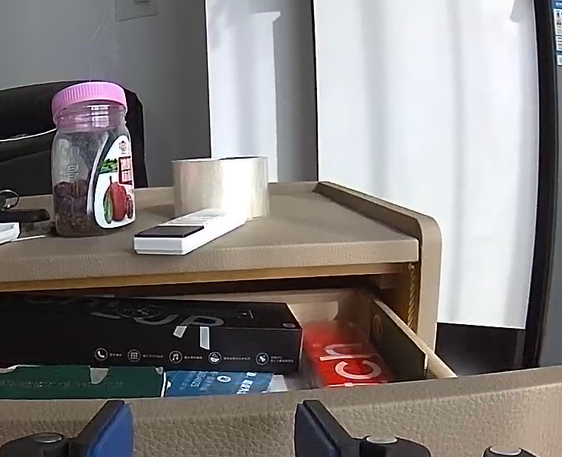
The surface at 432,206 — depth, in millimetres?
1104mm.
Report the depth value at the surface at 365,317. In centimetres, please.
44.8cm.
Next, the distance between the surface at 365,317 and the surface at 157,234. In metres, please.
0.186m.
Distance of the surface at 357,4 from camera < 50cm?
No.
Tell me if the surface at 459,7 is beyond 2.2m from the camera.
No.
